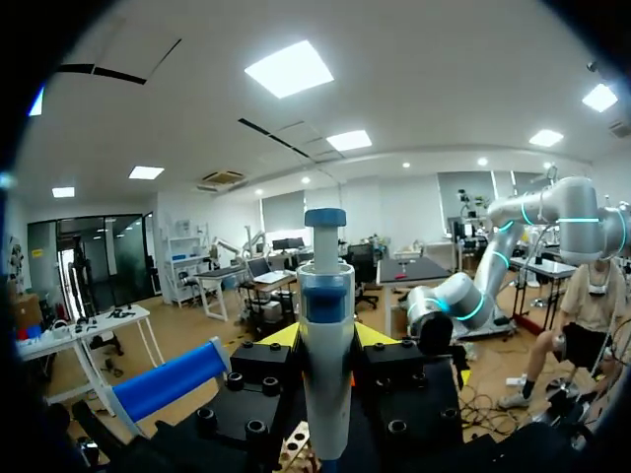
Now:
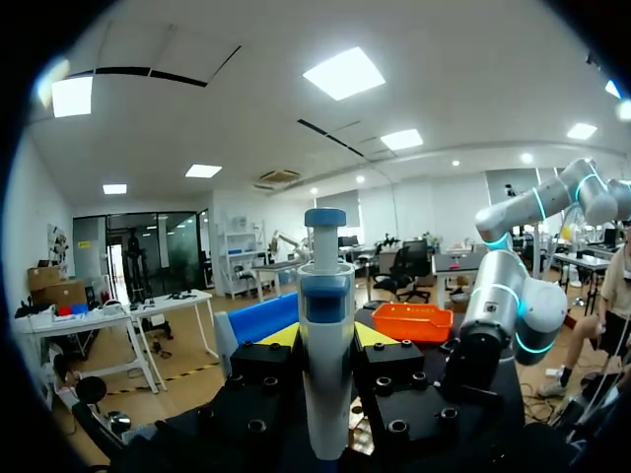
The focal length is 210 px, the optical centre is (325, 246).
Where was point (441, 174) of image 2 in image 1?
[390, 176]
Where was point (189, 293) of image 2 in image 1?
[129, 309]
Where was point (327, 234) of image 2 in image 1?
moved
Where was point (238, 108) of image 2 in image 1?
[178, 107]
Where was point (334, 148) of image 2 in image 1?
[278, 148]
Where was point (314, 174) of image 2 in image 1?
[258, 175]
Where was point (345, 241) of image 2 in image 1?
[291, 243]
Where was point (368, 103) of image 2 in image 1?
[314, 102]
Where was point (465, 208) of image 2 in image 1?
[415, 210]
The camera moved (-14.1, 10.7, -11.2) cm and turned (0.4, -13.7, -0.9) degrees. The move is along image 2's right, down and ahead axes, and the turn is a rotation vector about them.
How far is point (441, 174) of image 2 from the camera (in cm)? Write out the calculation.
Match in image 1: (390, 176)
Lens distortion: too large to triangulate
Depth: about 453.5 cm
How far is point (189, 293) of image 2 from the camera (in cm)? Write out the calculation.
Match in image 1: (129, 309)
Lens distortion: too large to triangulate
Depth: about 168.7 cm
